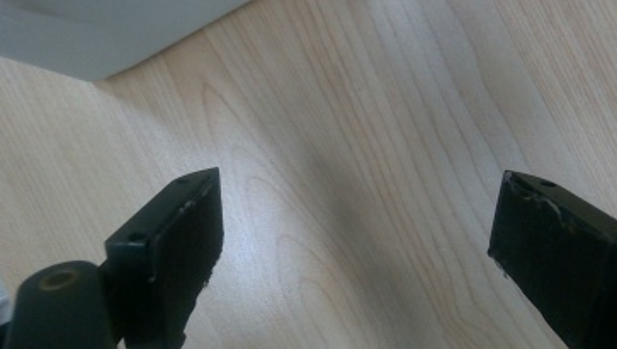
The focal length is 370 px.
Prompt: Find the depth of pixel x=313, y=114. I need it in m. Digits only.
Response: 0.164

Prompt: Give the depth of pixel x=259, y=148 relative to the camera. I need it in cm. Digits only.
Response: 16.6

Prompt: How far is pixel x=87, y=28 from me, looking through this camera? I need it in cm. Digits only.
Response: 12.2

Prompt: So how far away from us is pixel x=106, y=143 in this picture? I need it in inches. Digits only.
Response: 6.7

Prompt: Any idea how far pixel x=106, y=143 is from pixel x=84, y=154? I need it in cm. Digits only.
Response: 1.1

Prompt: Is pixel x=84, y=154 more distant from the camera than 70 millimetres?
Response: Yes

